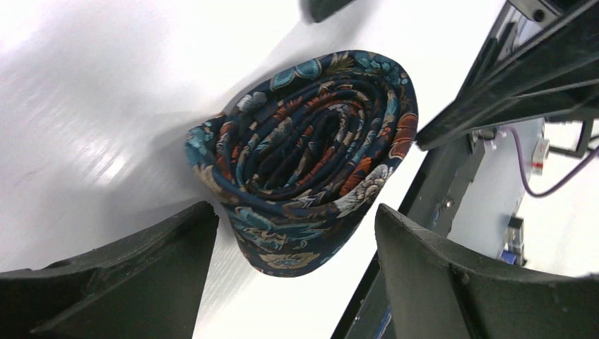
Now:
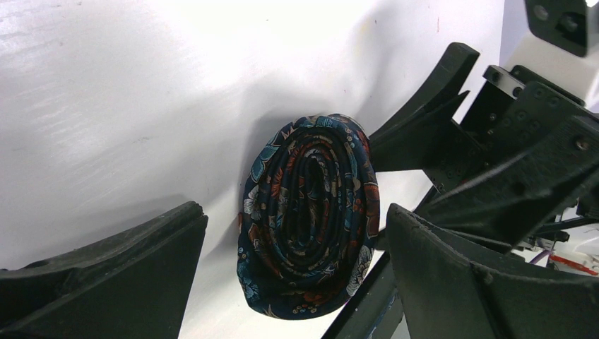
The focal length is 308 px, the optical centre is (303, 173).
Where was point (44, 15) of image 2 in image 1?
out of view
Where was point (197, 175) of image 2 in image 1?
[133, 186]
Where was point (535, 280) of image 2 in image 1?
on the gripper
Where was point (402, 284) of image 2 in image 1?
on the gripper
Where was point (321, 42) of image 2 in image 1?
out of view
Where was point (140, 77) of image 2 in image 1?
out of view
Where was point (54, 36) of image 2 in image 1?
out of view
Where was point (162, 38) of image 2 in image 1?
out of view
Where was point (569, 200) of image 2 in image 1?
moved
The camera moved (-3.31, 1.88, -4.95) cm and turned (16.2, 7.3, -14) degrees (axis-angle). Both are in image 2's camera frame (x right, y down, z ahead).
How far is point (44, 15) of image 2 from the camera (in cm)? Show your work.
Same point in image 1: out of view, so can't triangulate
Depth: about 10.6 cm
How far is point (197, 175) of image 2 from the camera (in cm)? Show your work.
Same point in image 1: (133, 186)
Lens distortion: small
Without the rotation = (133, 186) rotated by (-16.2, -7.3, 14) degrees = (61, 228)
Parallax in x = 61 - 197 = -136 px
Pixels from centre = 61 - 303 = -242 px
Depth = (focal length * move right - pixels from centre * move ahead) / parallax = (308 * (-3.31) - (-242) * (-4.95)) / (-136) = (-1019.48 - 1197.9) / (-136) = -2217.38 / (-136) = 16.3 cm
